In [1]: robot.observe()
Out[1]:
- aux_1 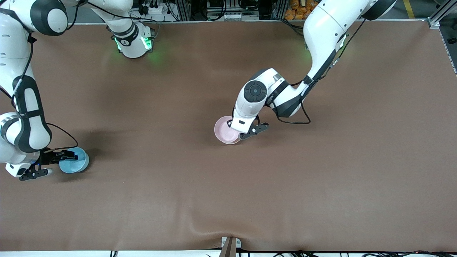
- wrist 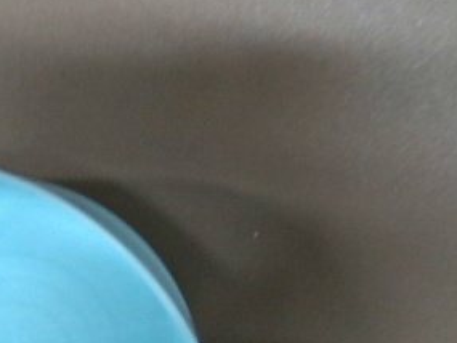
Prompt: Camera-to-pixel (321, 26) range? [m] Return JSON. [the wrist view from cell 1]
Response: {"estimate_m": 0.148}

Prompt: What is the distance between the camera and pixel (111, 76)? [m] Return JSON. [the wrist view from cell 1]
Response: {"estimate_m": 0.153}

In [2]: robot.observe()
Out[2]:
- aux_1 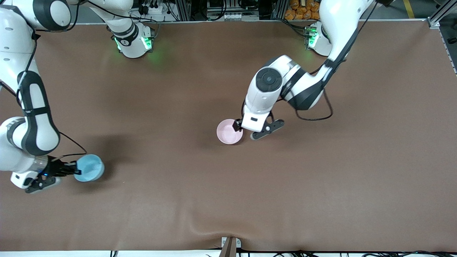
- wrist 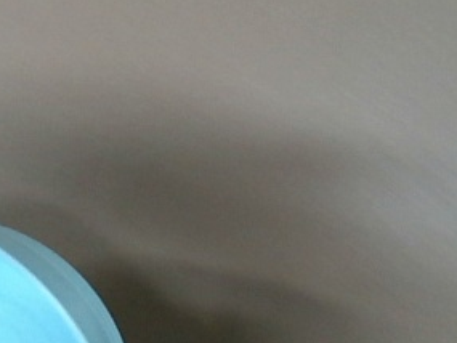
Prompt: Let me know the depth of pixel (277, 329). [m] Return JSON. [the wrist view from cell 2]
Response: {"estimate_m": 0.207}

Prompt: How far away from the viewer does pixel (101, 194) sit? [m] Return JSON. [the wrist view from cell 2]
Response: {"estimate_m": 0.214}

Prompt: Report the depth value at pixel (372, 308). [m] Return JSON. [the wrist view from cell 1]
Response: {"estimate_m": 0.155}

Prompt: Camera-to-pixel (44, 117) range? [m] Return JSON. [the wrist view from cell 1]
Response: {"estimate_m": 0.155}

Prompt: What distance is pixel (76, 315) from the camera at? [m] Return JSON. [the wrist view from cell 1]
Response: {"estimate_m": 0.160}

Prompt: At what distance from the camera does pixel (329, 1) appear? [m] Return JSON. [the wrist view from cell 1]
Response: {"estimate_m": 0.147}

